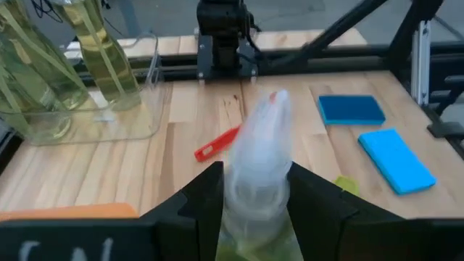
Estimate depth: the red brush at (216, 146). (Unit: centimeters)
37.7

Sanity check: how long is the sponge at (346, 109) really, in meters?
0.110

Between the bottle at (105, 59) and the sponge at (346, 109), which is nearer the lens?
bottle

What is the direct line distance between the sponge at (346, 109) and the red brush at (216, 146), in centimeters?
24.6

